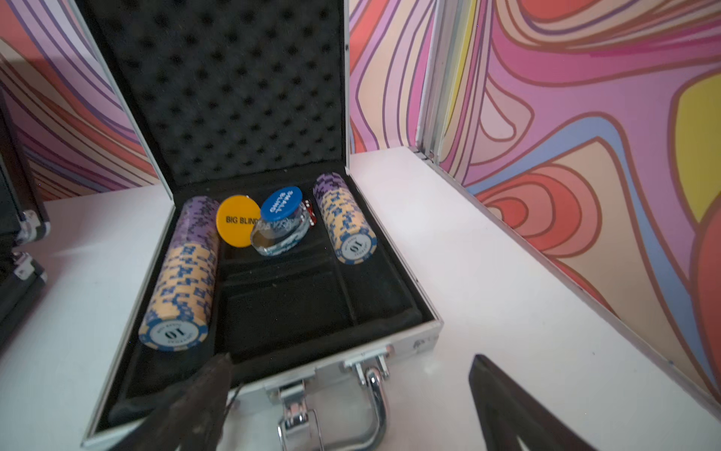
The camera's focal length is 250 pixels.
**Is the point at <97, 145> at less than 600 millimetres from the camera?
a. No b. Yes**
b

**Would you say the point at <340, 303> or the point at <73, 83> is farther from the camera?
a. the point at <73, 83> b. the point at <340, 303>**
a

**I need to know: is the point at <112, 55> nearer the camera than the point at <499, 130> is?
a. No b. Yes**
b

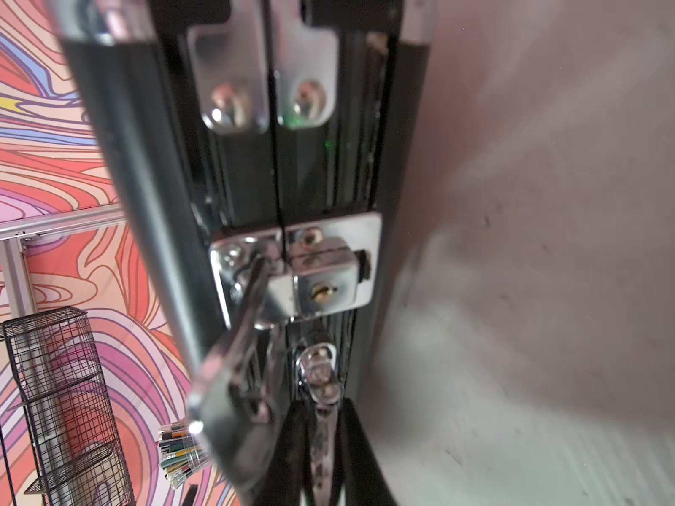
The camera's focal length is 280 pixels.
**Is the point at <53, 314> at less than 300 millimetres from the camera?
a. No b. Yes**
a

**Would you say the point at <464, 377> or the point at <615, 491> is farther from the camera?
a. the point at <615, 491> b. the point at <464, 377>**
b

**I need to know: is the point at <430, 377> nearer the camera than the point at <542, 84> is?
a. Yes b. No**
b

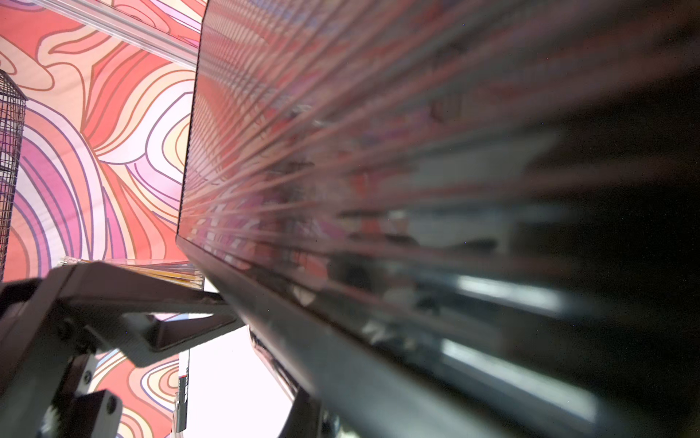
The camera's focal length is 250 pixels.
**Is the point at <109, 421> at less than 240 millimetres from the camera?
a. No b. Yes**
b

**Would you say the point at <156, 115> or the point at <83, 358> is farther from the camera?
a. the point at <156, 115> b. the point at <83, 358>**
a

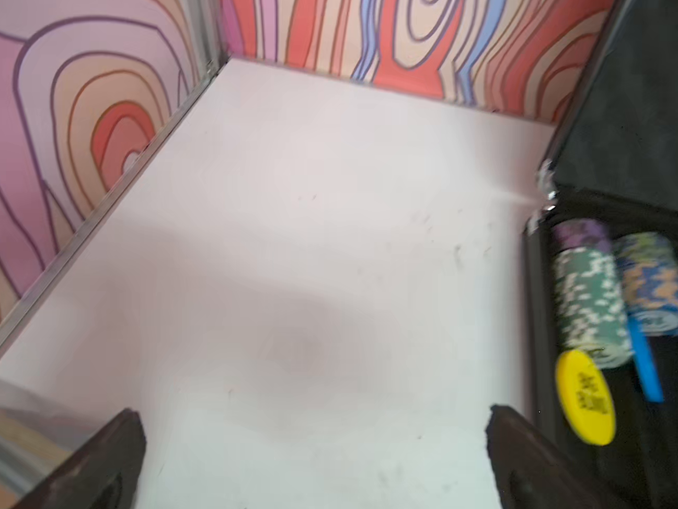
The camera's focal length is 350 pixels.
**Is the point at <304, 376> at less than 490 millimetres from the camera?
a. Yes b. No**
a

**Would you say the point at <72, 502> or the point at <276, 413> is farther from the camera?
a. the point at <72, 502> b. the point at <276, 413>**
b

